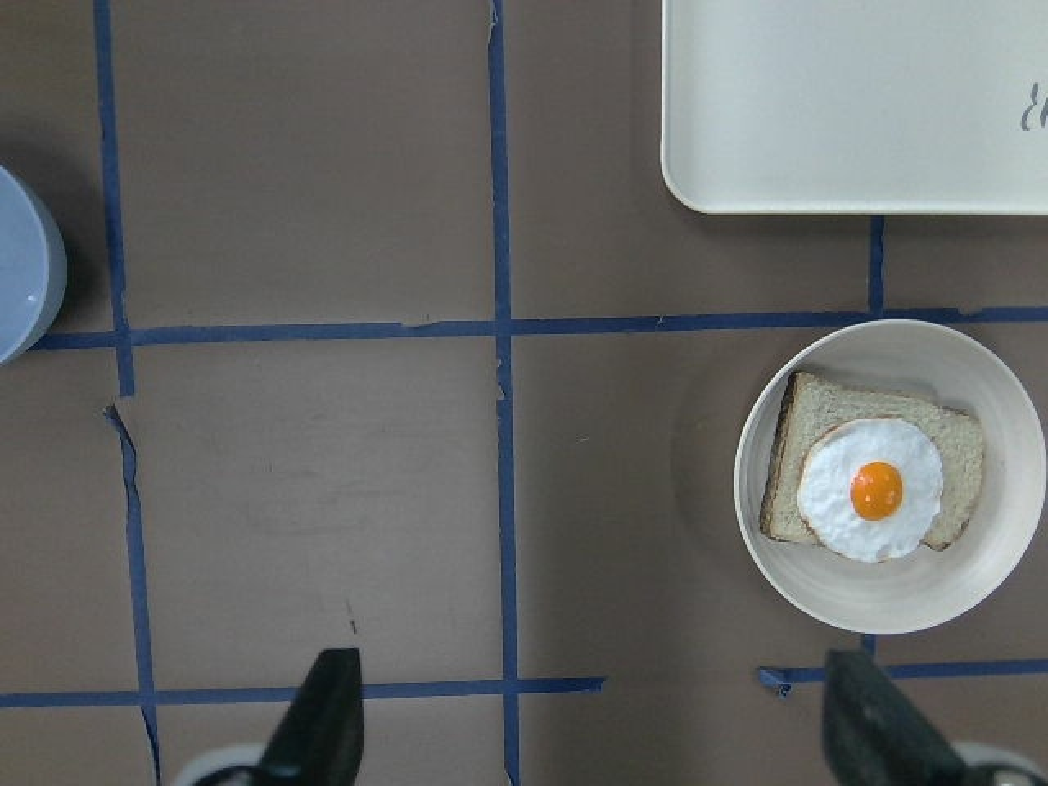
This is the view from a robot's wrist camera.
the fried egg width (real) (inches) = 3.6
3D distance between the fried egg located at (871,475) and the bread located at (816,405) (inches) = 2.1
